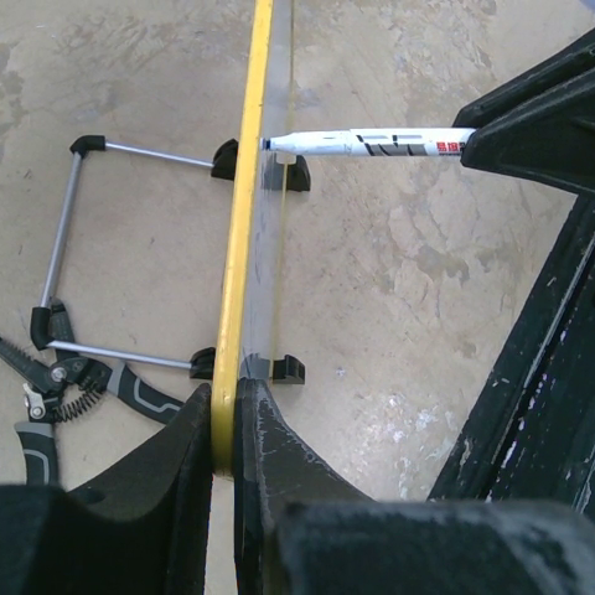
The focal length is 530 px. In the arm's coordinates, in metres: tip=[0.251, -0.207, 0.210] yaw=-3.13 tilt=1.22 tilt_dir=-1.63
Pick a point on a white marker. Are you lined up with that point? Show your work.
White marker: pixel (361, 141)
Going straight down, the gripper lands at: (233, 389)
Gap right in the picture ≈ 0.045 m
Gap up in the picture ≈ 0.093 m
Picture right, in the arm's axes = (cos(yaw), sin(yaw)) = (cos(-3.13), sin(-3.13)) = (-1.000, -0.012)
Picture up, in the arm's axes = (-sin(yaw), cos(yaw)) = (0.012, -1.000)
Move = gap right × picture right + gap up × picture up = 0.045 × (-1.000, -0.012) + 0.093 × (0.012, -1.000) = (-0.044, -0.094) m
Target = tip + move = (0.251, -0.207) + (-0.044, -0.094) = (0.207, -0.301) m
Distance to move = √((-0.044)² + (-0.094)²) = 0.104 m
Lined up (within 0.02 m)? 0.104 ≥ 0.02, so no
